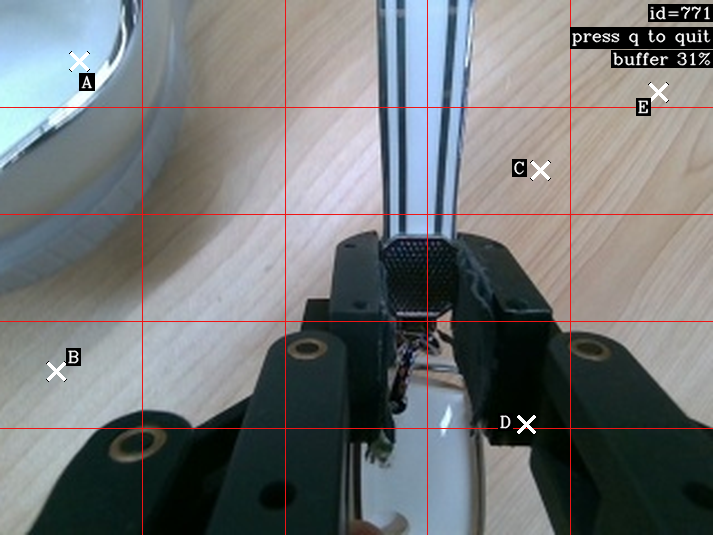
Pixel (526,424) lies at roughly 7.9cm from the camera.
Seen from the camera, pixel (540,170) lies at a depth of 18.7cm.
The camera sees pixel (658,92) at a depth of 20.0cm.
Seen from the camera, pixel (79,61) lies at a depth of 16.2cm.
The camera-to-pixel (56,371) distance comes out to 15.9cm.
